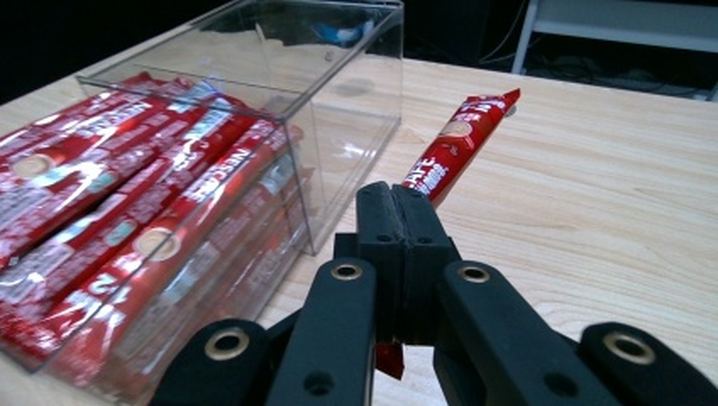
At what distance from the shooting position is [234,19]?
1.067 ft

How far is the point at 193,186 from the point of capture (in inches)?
6.69

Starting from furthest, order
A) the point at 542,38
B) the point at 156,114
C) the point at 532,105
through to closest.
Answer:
1. the point at 542,38
2. the point at 532,105
3. the point at 156,114

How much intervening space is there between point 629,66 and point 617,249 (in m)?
1.963

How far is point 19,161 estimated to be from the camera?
16.8 centimetres

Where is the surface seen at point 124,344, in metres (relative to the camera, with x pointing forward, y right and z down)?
(0.137, -0.088, 0.053)

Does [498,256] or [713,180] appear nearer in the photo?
[498,256]

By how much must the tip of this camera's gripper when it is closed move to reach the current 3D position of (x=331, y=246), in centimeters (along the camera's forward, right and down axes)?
(15.0, -2.8, 2.4)

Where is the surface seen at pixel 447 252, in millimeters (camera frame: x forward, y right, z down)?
(79, 19, 11)

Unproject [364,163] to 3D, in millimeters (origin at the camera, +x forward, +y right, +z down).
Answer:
(312, 6, -33)

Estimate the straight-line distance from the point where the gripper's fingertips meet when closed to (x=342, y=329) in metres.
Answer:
0.058

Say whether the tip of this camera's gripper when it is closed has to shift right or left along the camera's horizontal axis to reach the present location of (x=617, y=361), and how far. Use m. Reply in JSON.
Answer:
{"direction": "right", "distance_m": 0.029}

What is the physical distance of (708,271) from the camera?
232 mm

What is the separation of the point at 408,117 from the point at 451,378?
13.20 inches

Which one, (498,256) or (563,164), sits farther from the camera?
(563,164)

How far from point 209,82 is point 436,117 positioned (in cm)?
23.1

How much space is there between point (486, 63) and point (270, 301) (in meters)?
1.836

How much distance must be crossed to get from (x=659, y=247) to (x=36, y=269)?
342mm

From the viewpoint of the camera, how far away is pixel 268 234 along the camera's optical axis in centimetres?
20.7

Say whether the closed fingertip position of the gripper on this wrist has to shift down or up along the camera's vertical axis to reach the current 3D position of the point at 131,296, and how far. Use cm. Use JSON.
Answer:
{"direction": "down", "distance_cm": 2.9}

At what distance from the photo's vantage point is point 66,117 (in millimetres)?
205

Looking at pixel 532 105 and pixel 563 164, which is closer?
pixel 563 164

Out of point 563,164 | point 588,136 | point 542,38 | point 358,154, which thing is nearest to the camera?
point 358,154

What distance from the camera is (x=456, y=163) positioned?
151 mm

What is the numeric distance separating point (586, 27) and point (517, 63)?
27.6 cm

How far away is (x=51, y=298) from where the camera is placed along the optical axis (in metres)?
0.136

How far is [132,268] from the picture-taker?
0.468 ft
